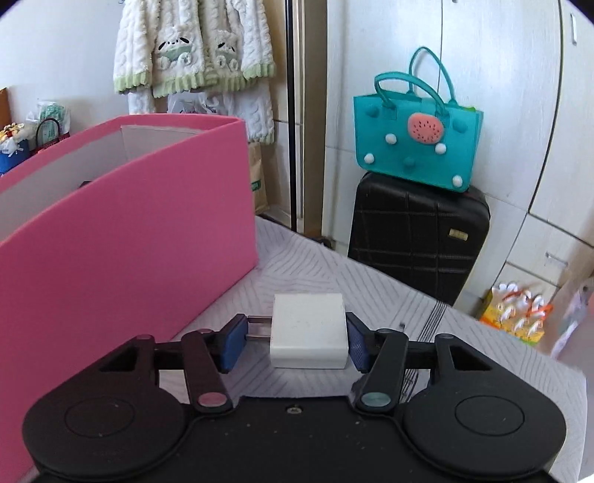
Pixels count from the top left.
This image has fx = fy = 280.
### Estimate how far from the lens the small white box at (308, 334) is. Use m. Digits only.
0.127

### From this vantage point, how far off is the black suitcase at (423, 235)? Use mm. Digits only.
635

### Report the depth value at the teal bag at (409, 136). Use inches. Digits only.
22.3

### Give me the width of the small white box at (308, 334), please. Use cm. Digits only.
3.6

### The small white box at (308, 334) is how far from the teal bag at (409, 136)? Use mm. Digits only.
606

